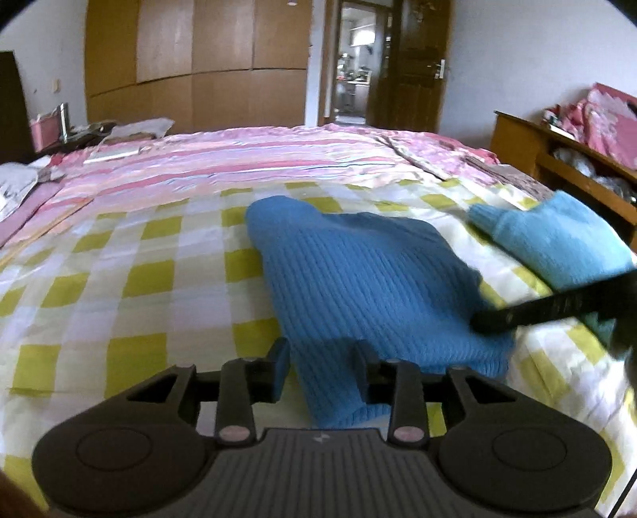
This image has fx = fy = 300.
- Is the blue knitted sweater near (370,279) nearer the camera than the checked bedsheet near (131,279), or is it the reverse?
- I'd say the blue knitted sweater.
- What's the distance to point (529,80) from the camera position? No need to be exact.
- It's about 132 cm away.
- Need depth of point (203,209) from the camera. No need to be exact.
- Approximately 41 cm.
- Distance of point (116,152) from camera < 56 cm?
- no
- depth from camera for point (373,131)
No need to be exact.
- 109 cm from the camera.
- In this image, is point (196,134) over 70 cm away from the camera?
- yes
